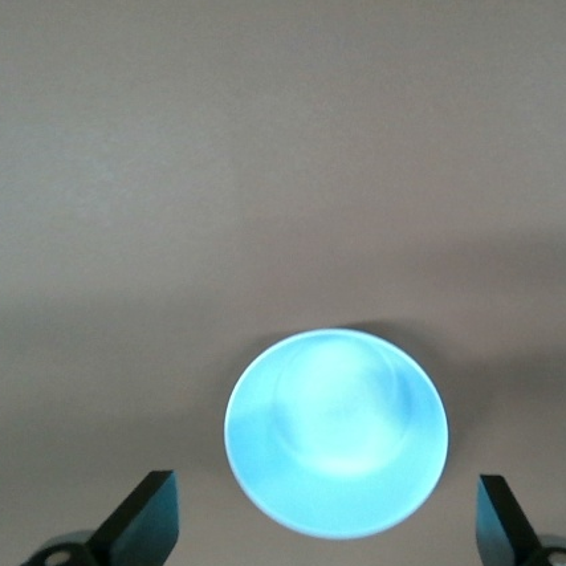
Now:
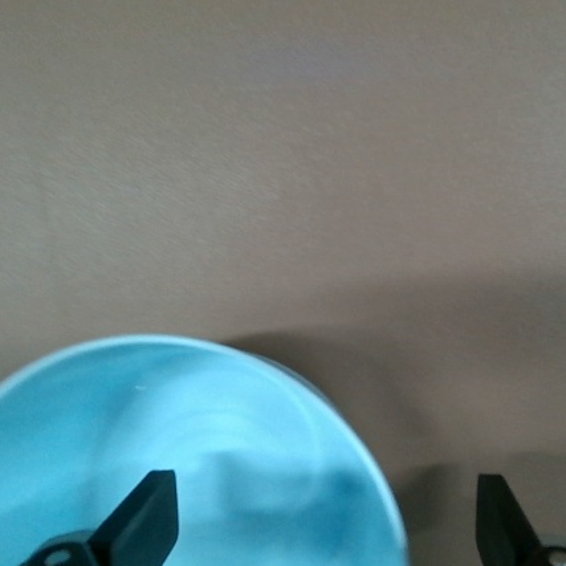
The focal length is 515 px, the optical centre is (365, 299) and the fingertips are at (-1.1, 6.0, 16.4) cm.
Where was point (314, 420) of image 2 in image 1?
[390, 359]
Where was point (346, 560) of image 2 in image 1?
[414, 429]
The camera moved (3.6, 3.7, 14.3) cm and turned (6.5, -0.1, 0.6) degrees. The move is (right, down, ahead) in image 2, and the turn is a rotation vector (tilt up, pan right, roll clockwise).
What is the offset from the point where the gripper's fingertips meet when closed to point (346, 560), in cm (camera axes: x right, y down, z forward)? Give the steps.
Match in image 1: (414, 429)
Lens distortion: small
With the camera's turn undone = (414, 429) rotated by (-6.5, 0.1, -0.6) degrees = (418, 493)
Disparity in x = 418 − 346 = 72 px
Pixels from centre = 418 − 365 = 53 px
Depth = (focal length × move right − pixels from centre × move ahead) / disparity = (515 × 3.6 − 53 × 14.3) / 72 = (1854 − 757.9) / 72 = 1096.1 / 72 = 15.2 cm
Right of the camera = (x − centre x) × depth / focal length = (346 − 365) × 15.2 / 515 = -0.6 cm
Down from the camera = (y − centre y) × depth / focal length = (560 − 299) × 15.2 / 515 = 7.7 cm
From the fingertips = (right, down, depth) − fingertips = (-0.6, 7.7, 15.2) − (-1.1, 6.0, 16.4) = (0.5, 1.7, -1.2) cm
If I closed now, would that point be between the fingertips? maybe
